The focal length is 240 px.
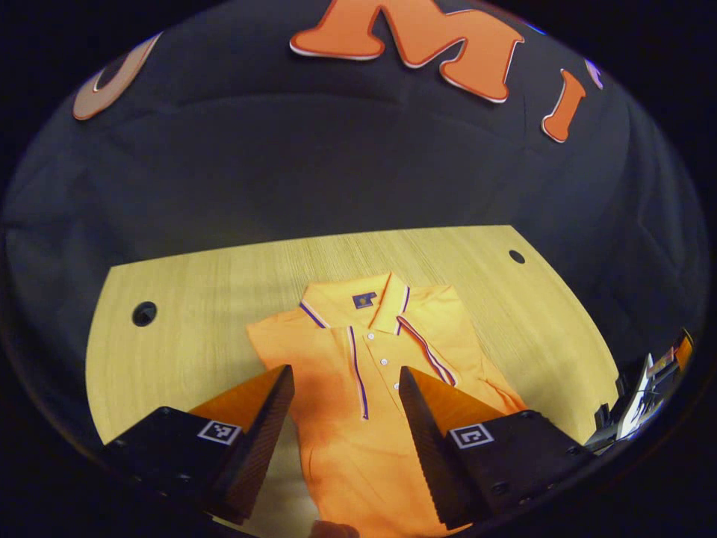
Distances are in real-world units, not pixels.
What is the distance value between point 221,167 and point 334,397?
405 mm

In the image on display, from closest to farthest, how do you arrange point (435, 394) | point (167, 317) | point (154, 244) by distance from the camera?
point (435, 394) < point (167, 317) < point (154, 244)

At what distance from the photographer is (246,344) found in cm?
30.0

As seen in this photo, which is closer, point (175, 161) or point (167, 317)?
point (175, 161)

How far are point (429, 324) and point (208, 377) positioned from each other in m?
0.348

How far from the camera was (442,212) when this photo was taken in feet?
1.784

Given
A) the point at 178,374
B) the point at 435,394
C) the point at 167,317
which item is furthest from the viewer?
the point at 167,317

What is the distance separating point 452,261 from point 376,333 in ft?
0.902

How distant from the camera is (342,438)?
0.724 ft

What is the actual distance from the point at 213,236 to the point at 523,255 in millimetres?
802

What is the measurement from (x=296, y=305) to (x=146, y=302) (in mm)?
293

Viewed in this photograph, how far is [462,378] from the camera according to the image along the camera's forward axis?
0.299 meters

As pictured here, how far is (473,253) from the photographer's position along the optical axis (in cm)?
54.3

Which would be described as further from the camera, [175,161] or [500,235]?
[500,235]

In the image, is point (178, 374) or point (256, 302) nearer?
point (178, 374)

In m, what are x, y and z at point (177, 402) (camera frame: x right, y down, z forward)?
(-0.244, 0.204, 0.202)

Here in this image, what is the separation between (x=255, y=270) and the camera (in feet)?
1.336

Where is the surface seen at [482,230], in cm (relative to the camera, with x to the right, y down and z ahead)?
(37.1, -13.2, 64.1)

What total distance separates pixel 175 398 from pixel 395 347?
336mm

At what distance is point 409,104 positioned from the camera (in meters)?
0.287

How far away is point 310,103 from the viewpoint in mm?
252

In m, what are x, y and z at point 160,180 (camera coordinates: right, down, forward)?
(-0.310, -0.162, 0.253)

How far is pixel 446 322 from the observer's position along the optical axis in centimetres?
37.3
